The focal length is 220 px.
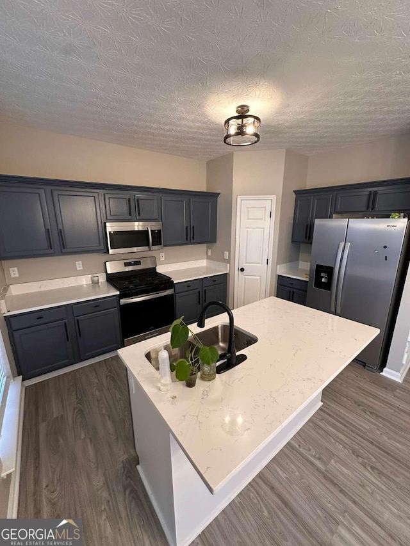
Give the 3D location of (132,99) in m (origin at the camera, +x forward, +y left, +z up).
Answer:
(1.82, 0.62, 1.47)

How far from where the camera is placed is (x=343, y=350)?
1386mm

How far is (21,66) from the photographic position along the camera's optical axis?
143 cm

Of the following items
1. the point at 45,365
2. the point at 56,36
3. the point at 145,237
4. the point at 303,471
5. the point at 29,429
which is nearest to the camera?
the point at 56,36

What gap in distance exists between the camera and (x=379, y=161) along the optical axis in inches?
113

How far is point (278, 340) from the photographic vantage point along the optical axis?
59.5 inches

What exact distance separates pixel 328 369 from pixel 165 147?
3267mm

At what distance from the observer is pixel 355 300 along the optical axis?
2596 millimetres

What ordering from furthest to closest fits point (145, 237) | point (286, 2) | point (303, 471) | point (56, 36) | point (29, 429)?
1. point (145, 237)
2. point (29, 429)
3. point (303, 471)
4. point (56, 36)
5. point (286, 2)

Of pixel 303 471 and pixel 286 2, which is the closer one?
pixel 286 2

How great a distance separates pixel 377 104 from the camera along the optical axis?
1900 mm

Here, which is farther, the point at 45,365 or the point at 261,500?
the point at 45,365

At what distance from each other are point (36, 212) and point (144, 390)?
231cm

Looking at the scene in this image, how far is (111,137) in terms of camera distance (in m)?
2.70

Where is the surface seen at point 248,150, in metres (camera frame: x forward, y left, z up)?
(3.23, -0.66, 1.85)

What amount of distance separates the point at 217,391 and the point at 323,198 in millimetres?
3089

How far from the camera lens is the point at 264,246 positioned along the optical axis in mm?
3480

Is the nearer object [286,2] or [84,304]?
[286,2]

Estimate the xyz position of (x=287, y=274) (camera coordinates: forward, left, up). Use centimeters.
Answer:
(346, -132, -2)

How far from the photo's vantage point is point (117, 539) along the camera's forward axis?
1199 mm

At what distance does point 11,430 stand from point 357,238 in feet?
12.4

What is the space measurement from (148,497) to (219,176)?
386 cm

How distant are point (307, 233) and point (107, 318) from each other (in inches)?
122
